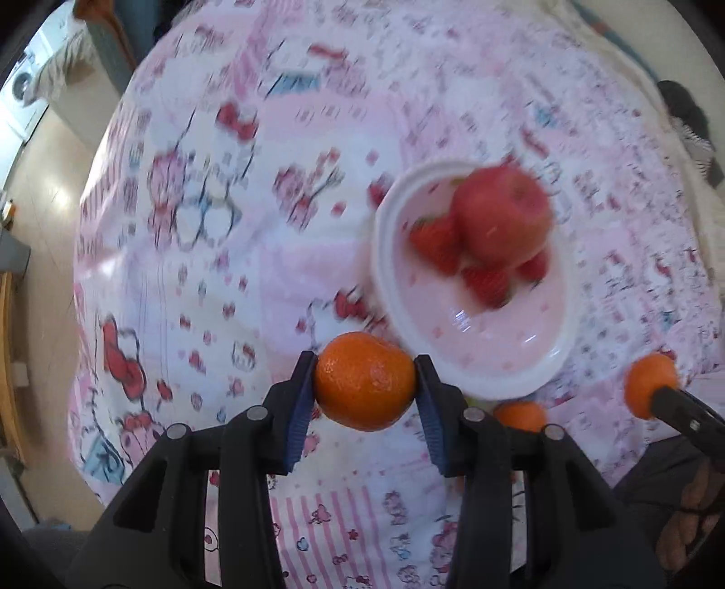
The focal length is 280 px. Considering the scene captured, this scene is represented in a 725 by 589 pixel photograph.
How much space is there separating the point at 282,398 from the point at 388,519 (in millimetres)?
124

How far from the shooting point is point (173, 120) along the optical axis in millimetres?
165

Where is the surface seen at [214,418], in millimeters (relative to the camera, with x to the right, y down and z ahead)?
(-95, 82, 146)

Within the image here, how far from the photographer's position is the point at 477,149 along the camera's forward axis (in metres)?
0.238

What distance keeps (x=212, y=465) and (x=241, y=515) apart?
2.9cm

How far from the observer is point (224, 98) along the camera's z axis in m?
0.182

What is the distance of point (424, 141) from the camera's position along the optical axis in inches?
8.78

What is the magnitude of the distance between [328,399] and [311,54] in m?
0.332

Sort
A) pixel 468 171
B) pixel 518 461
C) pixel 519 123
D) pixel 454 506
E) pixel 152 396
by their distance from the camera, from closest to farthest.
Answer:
pixel 518 461 → pixel 152 396 → pixel 454 506 → pixel 468 171 → pixel 519 123

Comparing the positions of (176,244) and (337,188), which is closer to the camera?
(176,244)

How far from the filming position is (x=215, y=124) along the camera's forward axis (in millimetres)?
178

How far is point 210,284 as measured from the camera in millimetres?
157

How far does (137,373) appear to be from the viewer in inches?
5.13

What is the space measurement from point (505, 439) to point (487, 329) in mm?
152

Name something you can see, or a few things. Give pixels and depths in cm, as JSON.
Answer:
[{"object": "red apple", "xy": [500, 215], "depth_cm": 16.4}, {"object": "mandarin", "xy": [364, 381], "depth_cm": 10.2}, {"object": "white plate", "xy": [471, 362], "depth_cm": 18.7}]

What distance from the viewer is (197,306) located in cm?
15.5

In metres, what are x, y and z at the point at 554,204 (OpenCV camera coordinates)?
(0.202, -0.091, 0.237)

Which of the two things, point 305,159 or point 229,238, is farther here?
point 305,159
